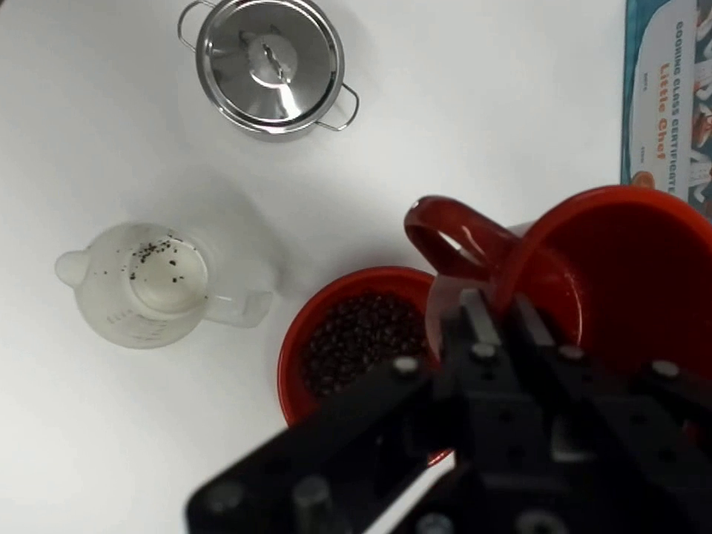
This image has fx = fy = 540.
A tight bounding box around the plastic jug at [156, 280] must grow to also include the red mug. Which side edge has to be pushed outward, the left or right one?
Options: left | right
right
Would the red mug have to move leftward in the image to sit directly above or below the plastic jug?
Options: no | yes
yes
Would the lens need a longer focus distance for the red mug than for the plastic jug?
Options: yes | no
no
